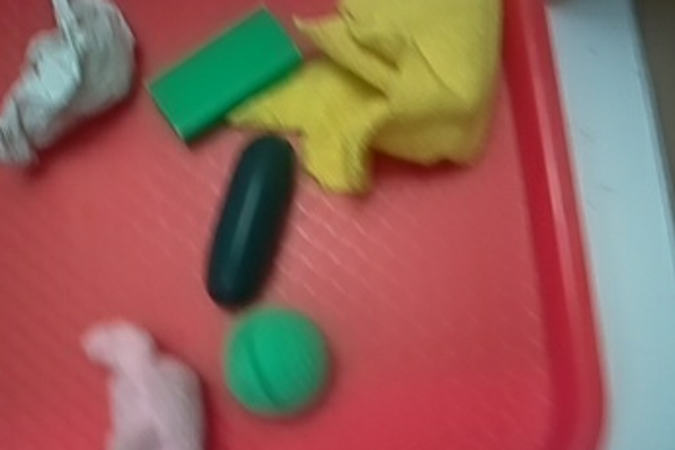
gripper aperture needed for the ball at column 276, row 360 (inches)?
1.6 in
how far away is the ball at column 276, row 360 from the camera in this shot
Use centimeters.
24.2 cm
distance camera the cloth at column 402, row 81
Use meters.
0.227 m
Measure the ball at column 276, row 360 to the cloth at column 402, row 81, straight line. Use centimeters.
11.1 cm
